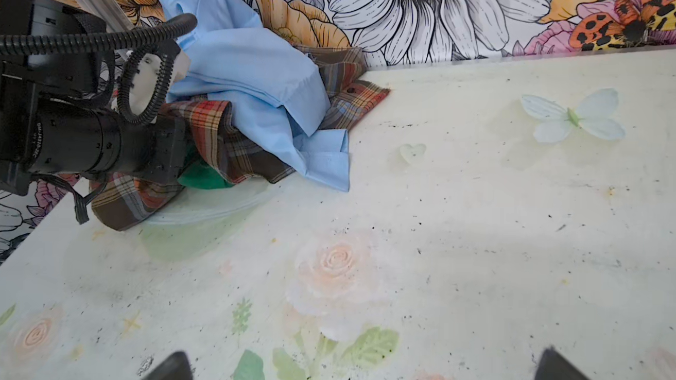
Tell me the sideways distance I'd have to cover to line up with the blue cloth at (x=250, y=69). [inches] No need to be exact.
6 inches left

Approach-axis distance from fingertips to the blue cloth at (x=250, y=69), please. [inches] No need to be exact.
~16 inches

